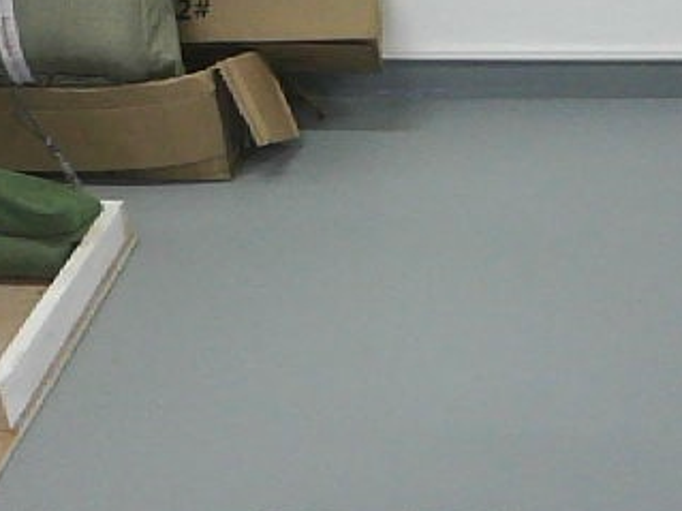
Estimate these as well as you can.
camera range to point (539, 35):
9.3 ft.
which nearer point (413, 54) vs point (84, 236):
Point (84, 236).
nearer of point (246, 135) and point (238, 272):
Point (238, 272).
